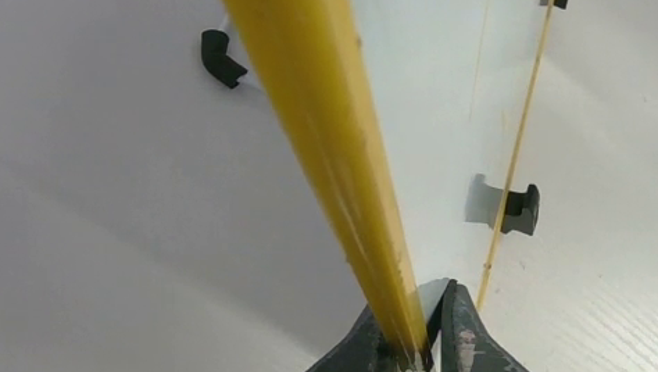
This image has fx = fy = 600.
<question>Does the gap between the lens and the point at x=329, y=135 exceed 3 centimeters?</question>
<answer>Yes</answer>
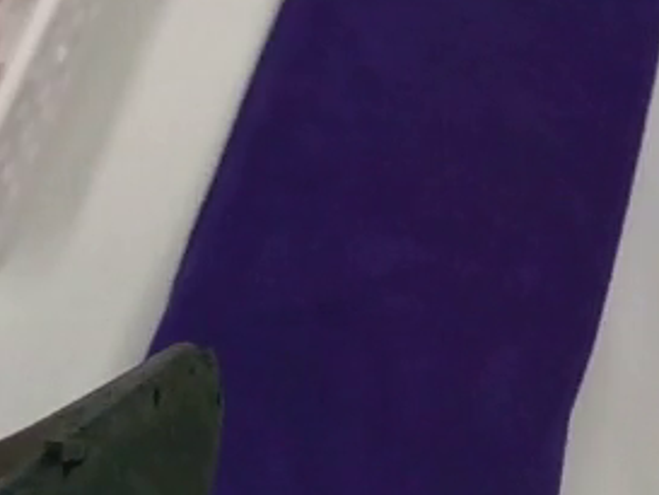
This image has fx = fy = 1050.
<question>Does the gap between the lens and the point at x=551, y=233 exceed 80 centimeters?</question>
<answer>No</answer>
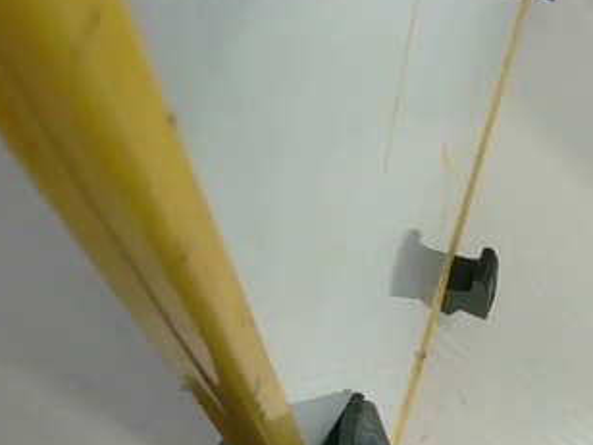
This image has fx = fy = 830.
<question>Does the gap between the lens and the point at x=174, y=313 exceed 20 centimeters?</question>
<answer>No</answer>
